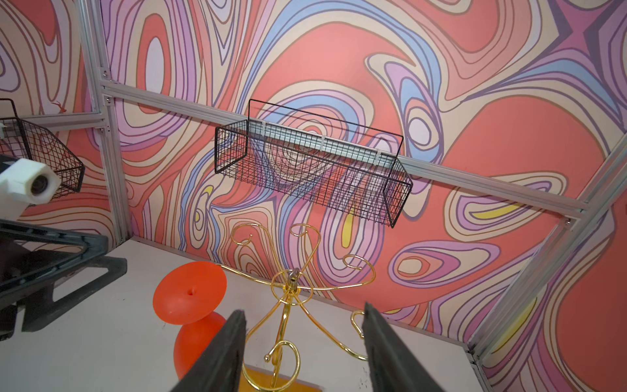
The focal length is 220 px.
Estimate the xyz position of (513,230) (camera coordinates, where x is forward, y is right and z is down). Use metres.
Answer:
(0.549, 0.529, 0.080)

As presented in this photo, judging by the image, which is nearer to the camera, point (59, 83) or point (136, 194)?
point (59, 83)

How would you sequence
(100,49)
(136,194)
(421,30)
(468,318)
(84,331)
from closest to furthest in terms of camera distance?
(421,30)
(84,331)
(100,49)
(468,318)
(136,194)

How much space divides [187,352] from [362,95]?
56.2 centimetres

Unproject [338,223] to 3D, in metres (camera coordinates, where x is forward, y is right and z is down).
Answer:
(0.647, 0.105, 0.077)

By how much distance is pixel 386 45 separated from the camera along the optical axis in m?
0.483

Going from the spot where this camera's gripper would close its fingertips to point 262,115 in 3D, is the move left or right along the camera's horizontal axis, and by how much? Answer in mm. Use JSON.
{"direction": "left", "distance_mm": 108}

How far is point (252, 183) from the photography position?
64.9cm

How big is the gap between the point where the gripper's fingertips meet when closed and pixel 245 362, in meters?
0.530

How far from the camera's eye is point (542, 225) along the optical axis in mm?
528

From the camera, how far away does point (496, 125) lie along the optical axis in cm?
48.6

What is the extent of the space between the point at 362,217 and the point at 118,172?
2.528ft

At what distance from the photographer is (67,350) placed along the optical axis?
18.04 inches

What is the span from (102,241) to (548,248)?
0.842 meters

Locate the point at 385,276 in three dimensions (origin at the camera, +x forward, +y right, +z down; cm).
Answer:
(67.1, 25.4, 23.0)

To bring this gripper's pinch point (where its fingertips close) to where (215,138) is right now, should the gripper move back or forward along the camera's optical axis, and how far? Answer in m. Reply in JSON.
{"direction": "forward", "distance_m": 0.316}

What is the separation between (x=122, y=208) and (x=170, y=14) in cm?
57.5

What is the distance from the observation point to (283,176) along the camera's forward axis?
2.061 feet

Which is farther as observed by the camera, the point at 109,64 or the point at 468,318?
the point at 468,318

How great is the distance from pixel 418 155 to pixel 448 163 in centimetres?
7.1

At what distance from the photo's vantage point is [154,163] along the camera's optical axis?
2.250ft

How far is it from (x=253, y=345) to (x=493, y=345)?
2.243ft

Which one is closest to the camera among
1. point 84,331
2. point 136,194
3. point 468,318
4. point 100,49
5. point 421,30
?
point 421,30

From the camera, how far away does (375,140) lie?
553 millimetres

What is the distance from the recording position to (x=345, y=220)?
64.0cm

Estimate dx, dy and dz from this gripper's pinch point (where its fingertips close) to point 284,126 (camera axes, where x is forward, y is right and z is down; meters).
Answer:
(0.435, -0.045, -0.206)

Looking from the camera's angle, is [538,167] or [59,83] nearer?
[538,167]
